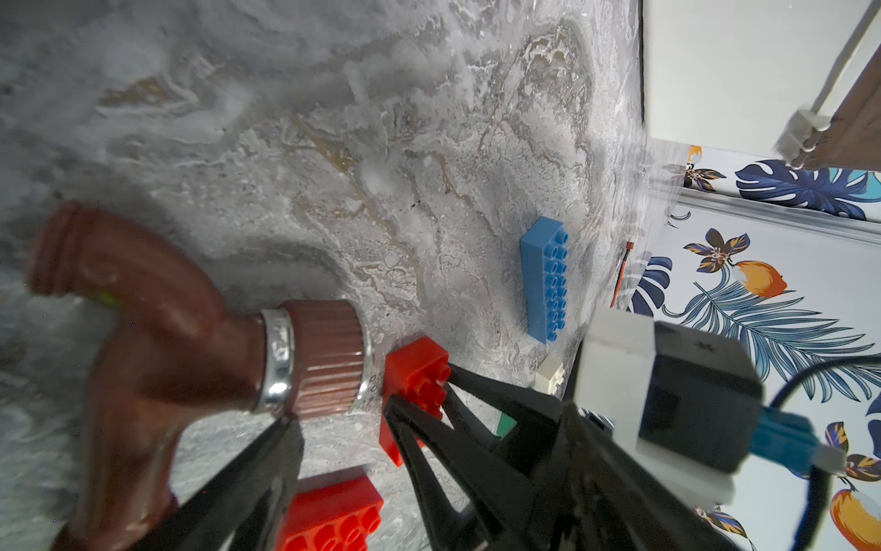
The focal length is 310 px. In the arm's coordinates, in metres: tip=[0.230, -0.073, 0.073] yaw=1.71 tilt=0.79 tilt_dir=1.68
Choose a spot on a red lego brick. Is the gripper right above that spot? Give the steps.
Red lego brick: pixel (331, 521)
Spot straight below the gripper: (329, 331)
Gap right in the image: about -0.024 m
Gap up in the image: about -0.090 m
Image right, in the arm's axes = (cos(yaw), sin(yaw)) = (cos(1.71), sin(1.71)) = (-0.139, 0.990)
Image up, in the arm's axes = (-sin(yaw), cos(yaw)) = (-0.990, -0.139)
Move = gap right * image right + gap up * image up = -0.024 * (-0.139, 0.990) + (-0.090) * (-0.990, -0.139) = (0.092, -0.011) m
New position = tip + move = (0.230, -0.073) + (0.092, -0.011) = (0.322, -0.084) m
Length of the move = sqrt(0.092^2 + (-0.011)^2) = 0.093 m
Lined up (within 0.02 m)? 0.093 >= 0.02, so no
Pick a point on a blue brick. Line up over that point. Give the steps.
Blue brick: pixel (543, 251)
Spot straight below the gripper: (329, 331)
Gap right in the image: about 0.157 m
Gap up in the image: about -0.011 m (as if seen from straight overhead; perspective puts the point's pixel above the landing spot)
Image right, in the arm's axes = (cos(yaw), sin(yaw)) = (cos(1.71), sin(1.71)) = (-0.139, 0.990)
Image up, in the arm's axes = (-sin(yaw), cos(yaw)) = (-0.990, -0.139)
Move = gap right * image right + gap up * image up = 0.157 * (-0.139, 0.990) + (-0.011) * (-0.990, -0.139) = (-0.011, 0.157) m
New position = tip + move = (0.230, -0.073) + (-0.011, 0.157) = (0.219, 0.084) m
Length of the move = sqrt((-0.011)^2 + 0.157^2) = 0.157 m
Lined up to begin with (within 0.02 m)? 0.157 >= 0.02, so no
